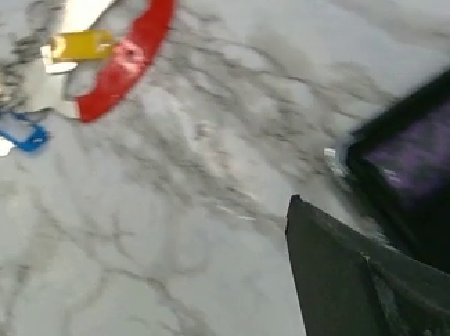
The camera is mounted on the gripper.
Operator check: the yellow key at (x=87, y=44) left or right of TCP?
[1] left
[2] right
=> 1
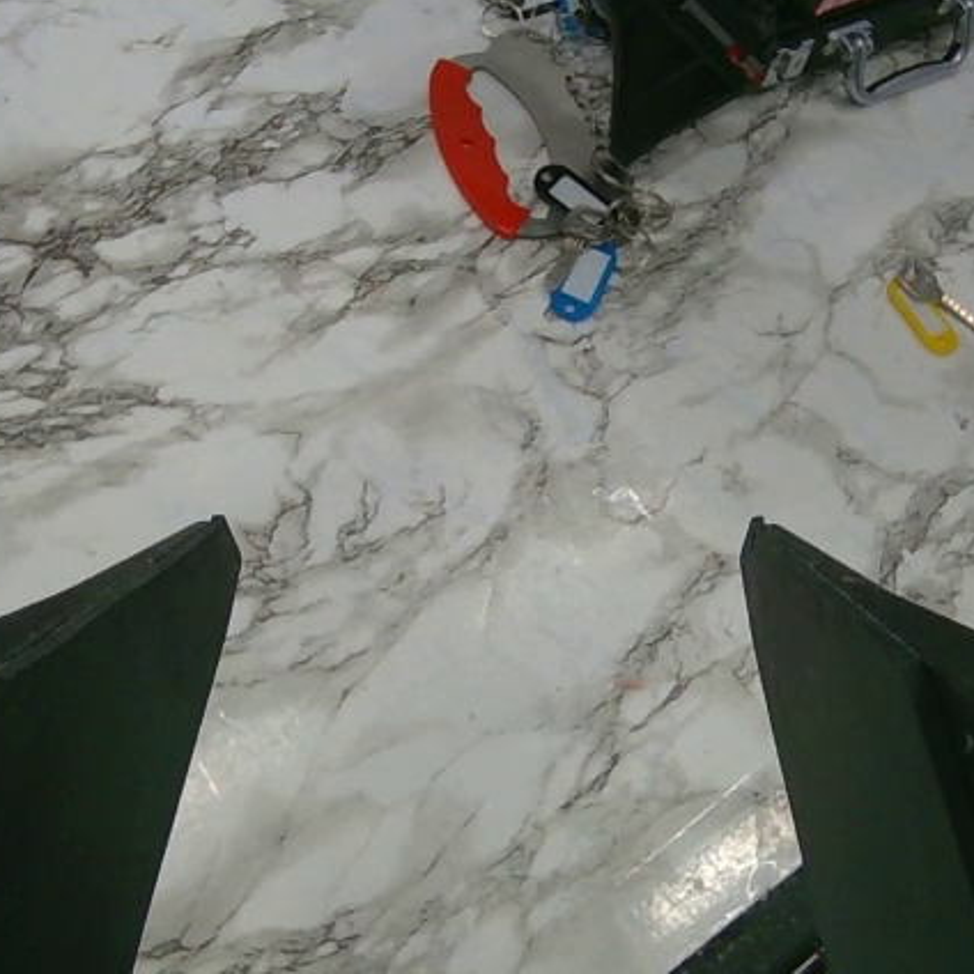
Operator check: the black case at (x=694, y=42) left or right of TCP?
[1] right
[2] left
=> 1
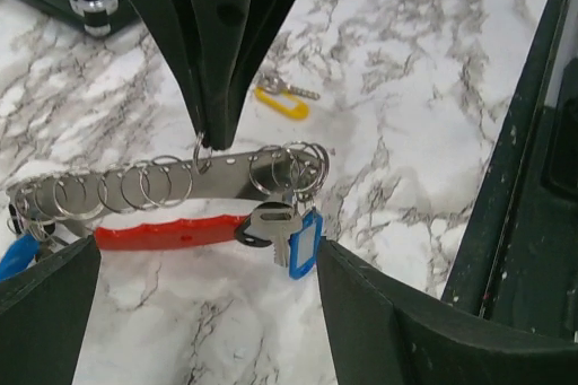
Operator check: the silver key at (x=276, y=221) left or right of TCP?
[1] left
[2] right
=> 2
